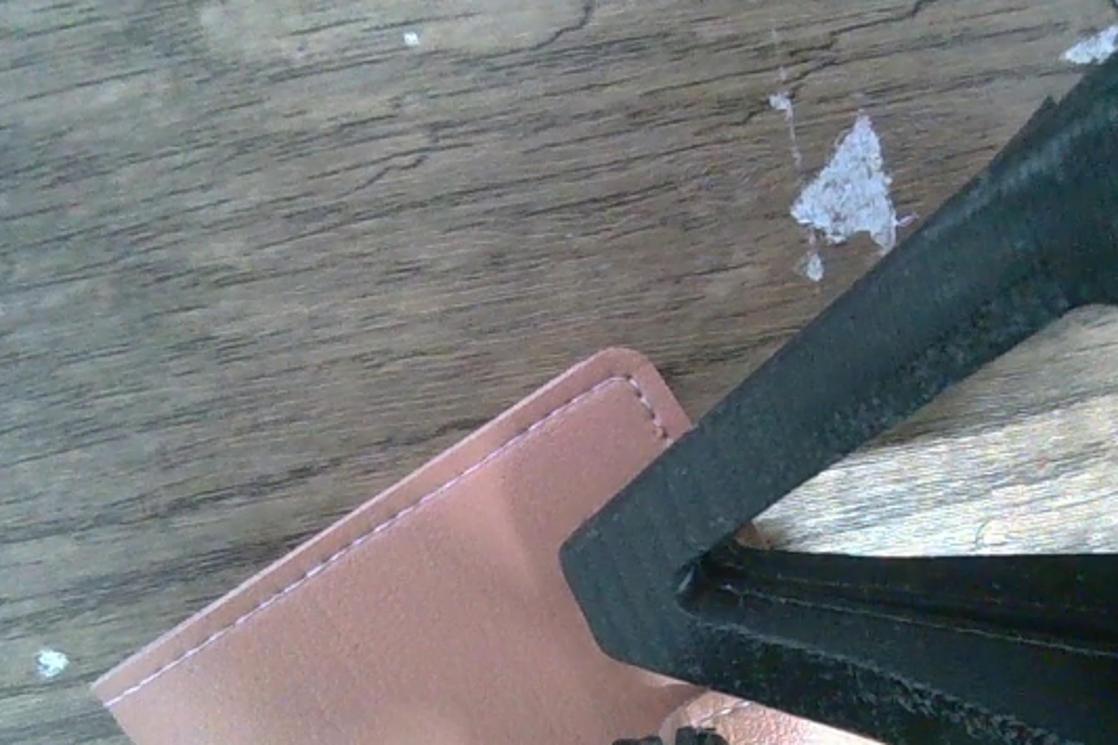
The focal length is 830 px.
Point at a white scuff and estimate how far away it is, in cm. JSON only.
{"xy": [846, 204], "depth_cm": 11.3}
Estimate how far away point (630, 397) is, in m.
0.099
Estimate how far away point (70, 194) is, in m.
0.098
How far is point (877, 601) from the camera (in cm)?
8.4
